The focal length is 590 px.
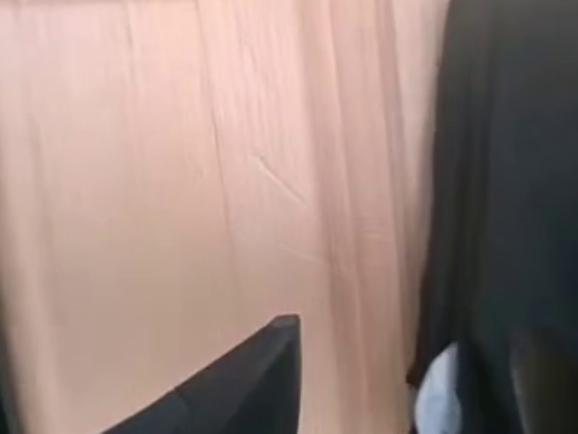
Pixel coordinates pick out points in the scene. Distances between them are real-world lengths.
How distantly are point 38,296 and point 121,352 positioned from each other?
0.021 meters

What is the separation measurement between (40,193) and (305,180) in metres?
0.057

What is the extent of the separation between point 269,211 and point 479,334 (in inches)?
2.37

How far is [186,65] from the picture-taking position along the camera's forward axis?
0.134 m

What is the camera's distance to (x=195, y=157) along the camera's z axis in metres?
0.134

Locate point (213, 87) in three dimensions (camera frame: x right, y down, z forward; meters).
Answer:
(-0.017, -0.029, 0.135)

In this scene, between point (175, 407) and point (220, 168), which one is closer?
point (175, 407)

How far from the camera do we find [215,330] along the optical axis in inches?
5.30

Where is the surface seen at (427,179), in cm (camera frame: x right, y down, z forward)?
(3.5, -0.9, 14.3)

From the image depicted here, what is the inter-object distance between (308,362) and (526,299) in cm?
5.8

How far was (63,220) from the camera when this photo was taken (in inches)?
5.12

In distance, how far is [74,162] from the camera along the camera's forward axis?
0.130 metres

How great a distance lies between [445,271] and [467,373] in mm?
26

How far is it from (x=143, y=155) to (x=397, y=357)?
7.7cm

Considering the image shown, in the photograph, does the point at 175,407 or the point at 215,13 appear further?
the point at 215,13

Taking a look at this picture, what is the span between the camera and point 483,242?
0.140 metres

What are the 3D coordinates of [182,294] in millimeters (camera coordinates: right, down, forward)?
(-24, 18, 134)

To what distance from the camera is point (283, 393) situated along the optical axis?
0.278ft

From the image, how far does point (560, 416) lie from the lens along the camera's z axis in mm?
77

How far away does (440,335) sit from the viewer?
0.140 meters

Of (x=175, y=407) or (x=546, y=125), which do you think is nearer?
(x=175, y=407)
